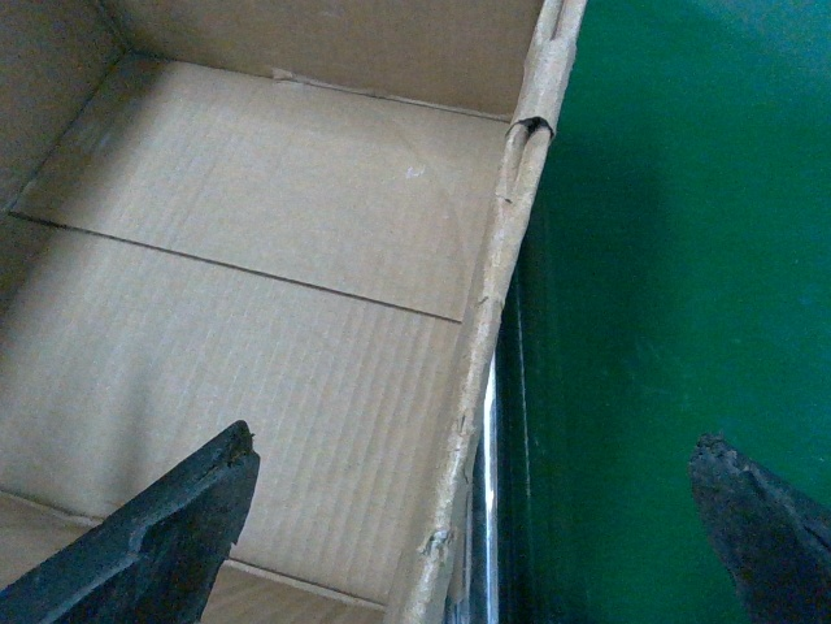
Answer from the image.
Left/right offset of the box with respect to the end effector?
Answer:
112 millimeters to the left
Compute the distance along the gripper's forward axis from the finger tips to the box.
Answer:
240 millimeters
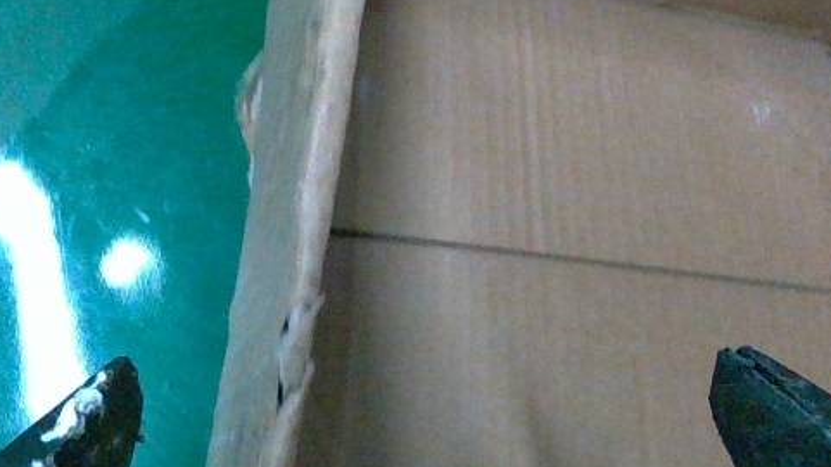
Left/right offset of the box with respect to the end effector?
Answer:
97 millimeters to the right
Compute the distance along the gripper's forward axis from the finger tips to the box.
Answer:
208 millimeters
